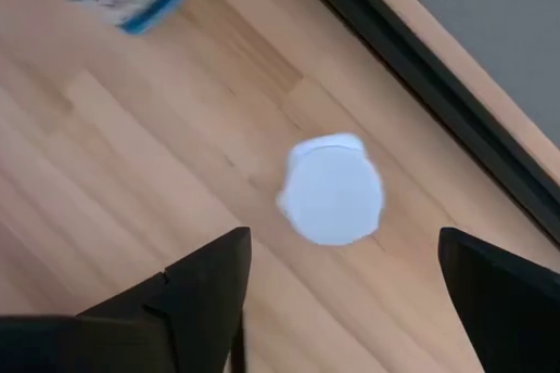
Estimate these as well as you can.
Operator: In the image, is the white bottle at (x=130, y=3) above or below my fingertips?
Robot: above
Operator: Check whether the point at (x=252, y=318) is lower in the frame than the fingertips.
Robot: yes
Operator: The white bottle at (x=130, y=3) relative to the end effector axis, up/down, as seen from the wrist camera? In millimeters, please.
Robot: 78 up
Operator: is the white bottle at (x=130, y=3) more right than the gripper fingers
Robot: no
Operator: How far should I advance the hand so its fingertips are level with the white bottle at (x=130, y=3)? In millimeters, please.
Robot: 111
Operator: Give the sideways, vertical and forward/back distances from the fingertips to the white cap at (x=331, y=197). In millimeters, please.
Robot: 4 left, 1 up and 30 forward
